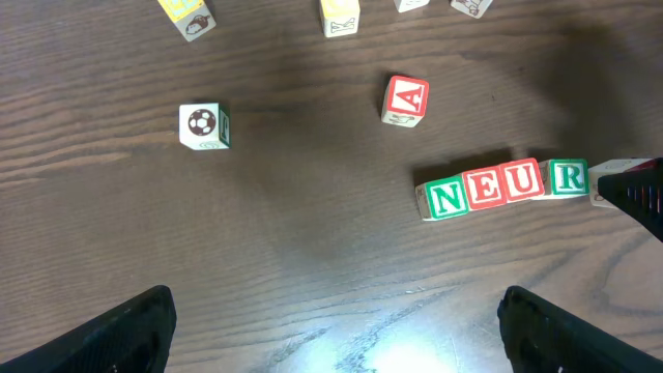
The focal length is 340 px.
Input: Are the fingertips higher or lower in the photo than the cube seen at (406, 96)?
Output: Lower
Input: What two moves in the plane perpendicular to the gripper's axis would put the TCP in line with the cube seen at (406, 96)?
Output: Right: 2.2 inches; up: 0.8 inches
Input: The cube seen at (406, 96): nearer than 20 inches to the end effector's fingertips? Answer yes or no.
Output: Yes
